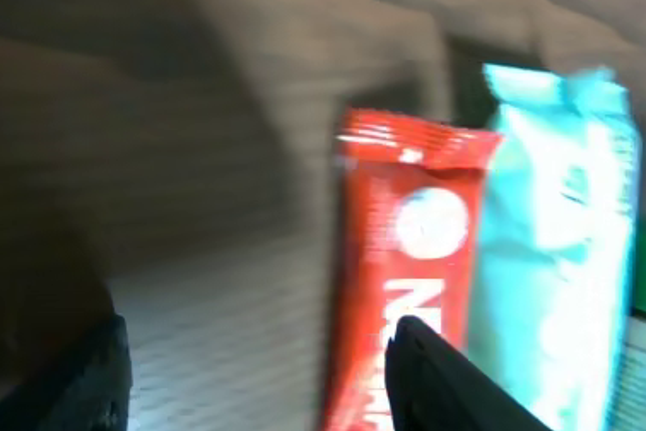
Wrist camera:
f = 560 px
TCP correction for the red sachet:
3.5 centimetres right and 1.8 centimetres up
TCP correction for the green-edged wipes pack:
7.2 centimetres right and 0.3 centimetres up
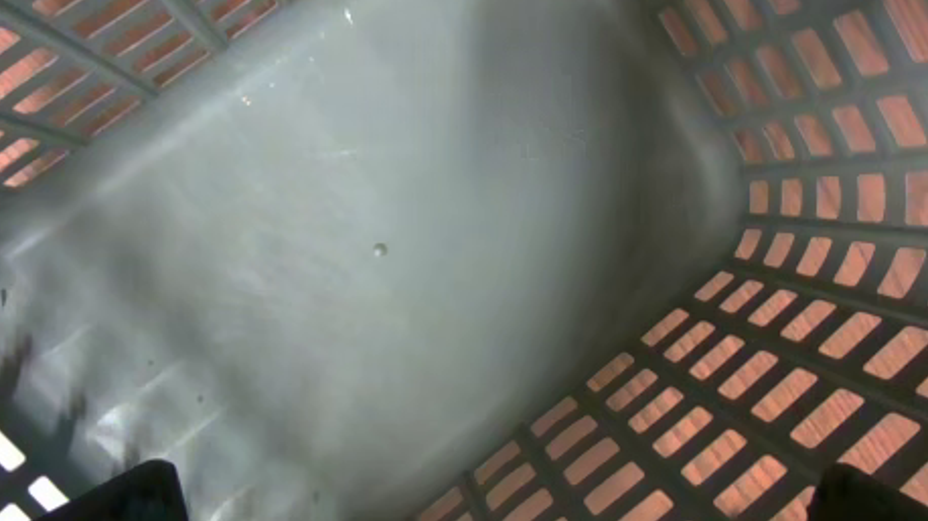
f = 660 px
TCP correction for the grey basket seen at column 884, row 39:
14.5 centimetres right and 4.1 centimetres up
